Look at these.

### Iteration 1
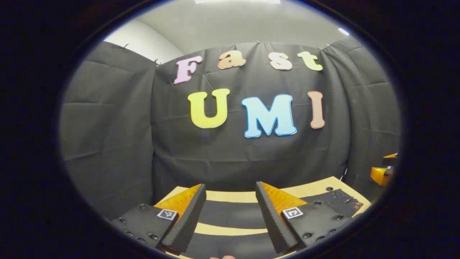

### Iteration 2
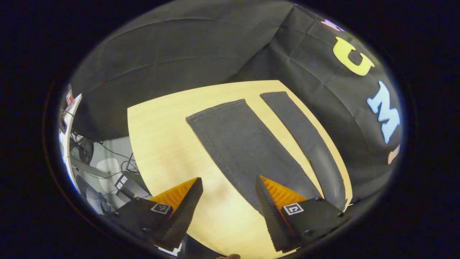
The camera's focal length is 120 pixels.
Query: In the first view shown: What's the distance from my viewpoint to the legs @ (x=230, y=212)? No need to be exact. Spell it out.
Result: forty-five centimetres
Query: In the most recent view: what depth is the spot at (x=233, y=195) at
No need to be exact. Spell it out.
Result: twenty-four centimetres
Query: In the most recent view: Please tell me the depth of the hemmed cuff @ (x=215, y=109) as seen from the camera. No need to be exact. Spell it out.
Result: thirty-six centimetres
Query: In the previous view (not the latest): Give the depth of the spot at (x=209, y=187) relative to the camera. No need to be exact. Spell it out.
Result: ninety-two centimetres
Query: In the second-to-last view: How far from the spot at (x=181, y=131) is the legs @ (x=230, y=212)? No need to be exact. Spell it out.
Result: eighty-nine centimetres
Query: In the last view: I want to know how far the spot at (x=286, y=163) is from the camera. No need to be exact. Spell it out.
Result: thirty-three centimetres
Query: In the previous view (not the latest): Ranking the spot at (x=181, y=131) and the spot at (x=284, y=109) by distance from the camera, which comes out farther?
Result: the spot at (x=181, y=131)
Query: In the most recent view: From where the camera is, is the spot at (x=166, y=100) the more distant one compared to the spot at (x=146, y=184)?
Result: yes
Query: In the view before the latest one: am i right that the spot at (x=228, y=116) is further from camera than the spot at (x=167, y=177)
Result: no
